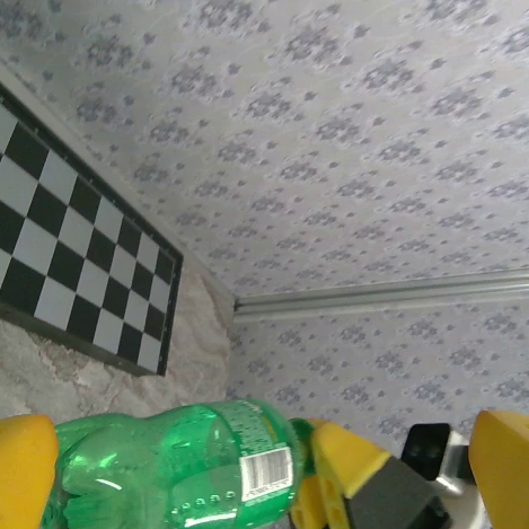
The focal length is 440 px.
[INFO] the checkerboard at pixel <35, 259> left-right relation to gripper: Left.
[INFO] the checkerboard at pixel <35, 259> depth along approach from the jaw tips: 29.5 cm.
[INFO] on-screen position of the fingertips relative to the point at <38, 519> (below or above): Above.
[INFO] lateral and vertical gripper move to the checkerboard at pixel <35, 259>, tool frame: Left 20.4 cm and down 9.2 cm.
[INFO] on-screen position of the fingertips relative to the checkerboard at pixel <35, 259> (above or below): Below.
